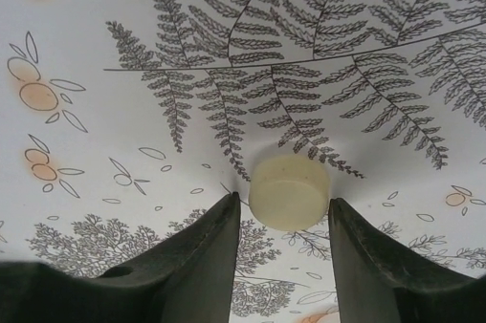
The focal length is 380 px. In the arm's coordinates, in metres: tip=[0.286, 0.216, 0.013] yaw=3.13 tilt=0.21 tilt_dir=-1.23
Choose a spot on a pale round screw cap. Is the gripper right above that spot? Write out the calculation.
Pale round screw cap: pixel (291, 184)
Spot straight below the gripper: (283, 203)
Offset right in the image ≈ 0.003 m
Offset up in the image ≈ 0.016 m
Image right, in the arm's axes = (cos(yaw), sin(yaw)) = (cos(3.13), sin(3.13)) = (-1.000, 0.012)
Image up, in the arm's axes = (-sin(yaw), cos(yaw)) = (-0.012, -1.000)
Move = offset right · image right + offset up · image up = 0.003 · (-1.000, 0.012) + 0.016 · (-0.012, -1.000) = (-0.003, -0.016) m
Goal = tip + move = (0.286, 0.216) + (-0.003, -0.016) = (0.283, 0.200) m
Distance to move = √((-0.003)² + (-0.016)²) = 0.016 m
Lined up (within 0.02 m)? 0.016 < 0.02, so yes
